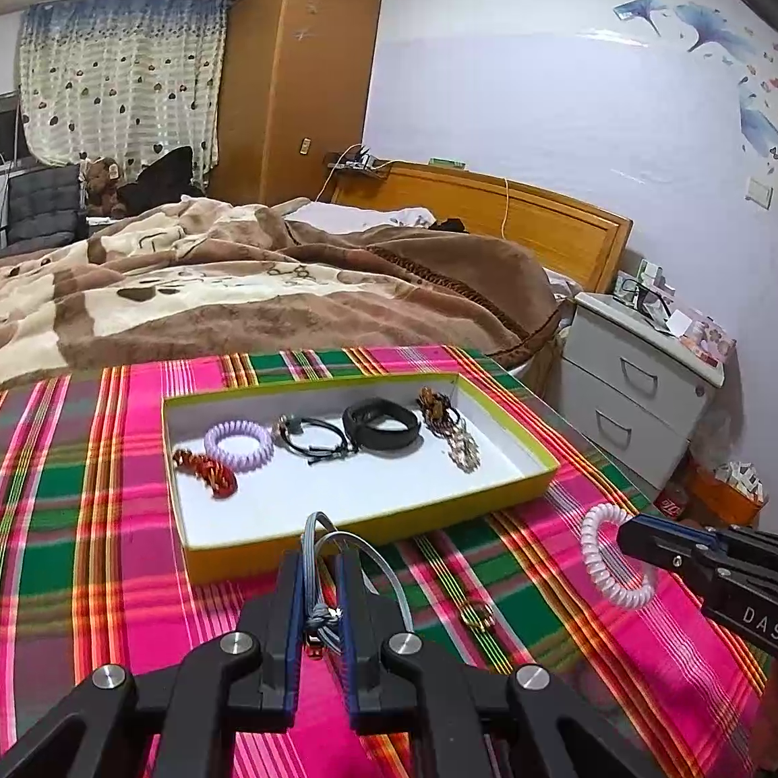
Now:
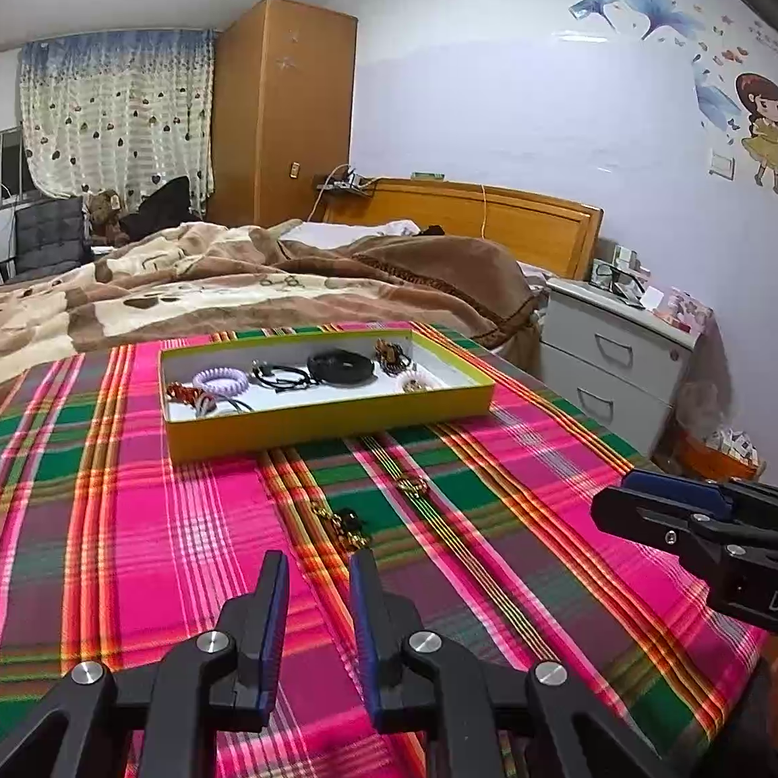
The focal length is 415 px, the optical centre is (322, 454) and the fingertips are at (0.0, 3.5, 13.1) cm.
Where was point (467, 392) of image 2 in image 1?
[534, 480]
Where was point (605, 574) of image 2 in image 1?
[650, 705]
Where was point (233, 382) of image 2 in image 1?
[255, 445]
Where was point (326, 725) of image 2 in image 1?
out of view
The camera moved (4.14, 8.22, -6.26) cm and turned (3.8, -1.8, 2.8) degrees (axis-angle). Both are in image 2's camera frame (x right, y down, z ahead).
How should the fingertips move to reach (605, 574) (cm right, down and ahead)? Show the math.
Match in image 1: (650, 705)
Lens distortion: too large to triangulate
Estimated depth: about 20.4 cm
Right of the camera: about 17.4 cm
Down from the camera: about 7.3 cm
Offset = (right, down, depth) - fingertips = (17.4, 7.3, 20.4) - (0.0, 3.5, 13.1) = (17.4, 3.8, 7.3) cm
Between the fingers? no
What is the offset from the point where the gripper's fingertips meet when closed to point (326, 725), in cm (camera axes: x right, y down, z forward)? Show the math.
Match in image 1: out of view, so can't triangulate
Estimated depth: about 13.8 cm
Right of the camera: about 0.2 cm
Down from the camera: about 10.6 cm
Offset = (right, down, depth) - fingertips = (0.2, 10.6, 13.8) - (0.0, 3.5, 13.1) = (0.2, 7.1, 0.7) cm
Between the fingers? no
